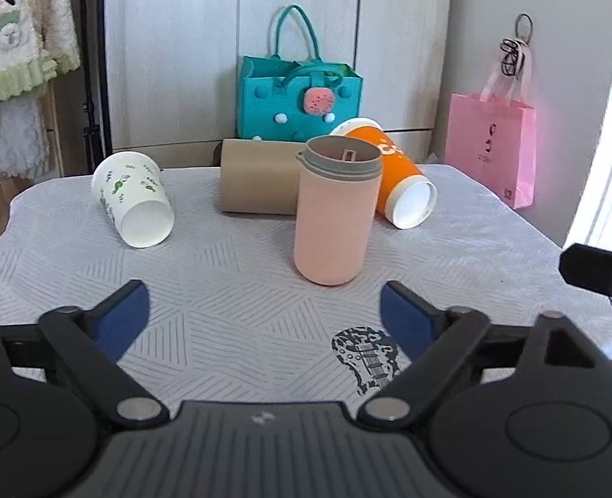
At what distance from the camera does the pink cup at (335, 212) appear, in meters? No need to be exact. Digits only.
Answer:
0.30
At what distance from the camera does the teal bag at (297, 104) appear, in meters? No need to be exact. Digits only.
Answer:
0.92
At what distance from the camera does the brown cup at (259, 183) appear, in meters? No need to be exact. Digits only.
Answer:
0.40
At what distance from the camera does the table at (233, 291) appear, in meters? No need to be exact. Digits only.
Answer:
0.33
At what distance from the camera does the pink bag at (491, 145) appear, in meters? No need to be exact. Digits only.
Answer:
1.02
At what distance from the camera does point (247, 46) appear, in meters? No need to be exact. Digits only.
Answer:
0.98
